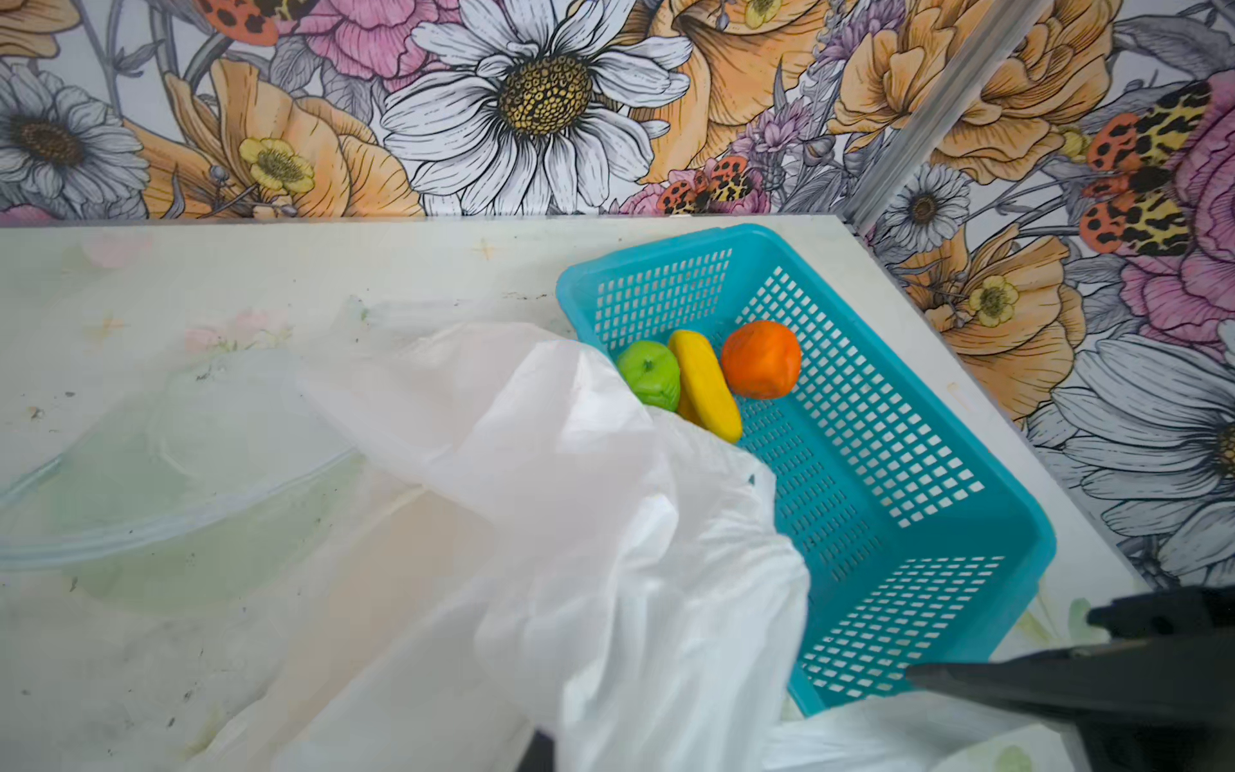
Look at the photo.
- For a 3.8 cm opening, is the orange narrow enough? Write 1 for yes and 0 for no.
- 0
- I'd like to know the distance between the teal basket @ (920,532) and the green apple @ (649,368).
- ~28.5 cm
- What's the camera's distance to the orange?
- ~41.7 cm
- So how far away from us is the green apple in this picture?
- ~37.2 cm
